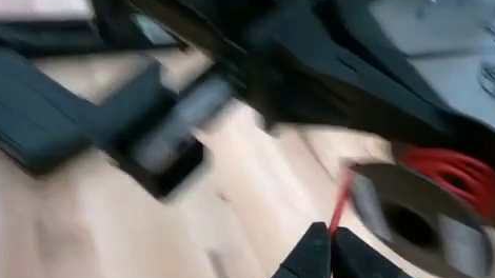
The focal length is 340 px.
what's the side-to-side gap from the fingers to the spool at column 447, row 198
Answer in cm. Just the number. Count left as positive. -4.2
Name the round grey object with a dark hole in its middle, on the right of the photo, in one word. Spool
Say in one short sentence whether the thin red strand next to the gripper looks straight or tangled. The red strand looks straight.
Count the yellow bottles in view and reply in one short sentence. There are no yellow bottles in view.
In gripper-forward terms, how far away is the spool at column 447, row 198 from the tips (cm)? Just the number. 1.4
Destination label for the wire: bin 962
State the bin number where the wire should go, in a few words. Bin 962
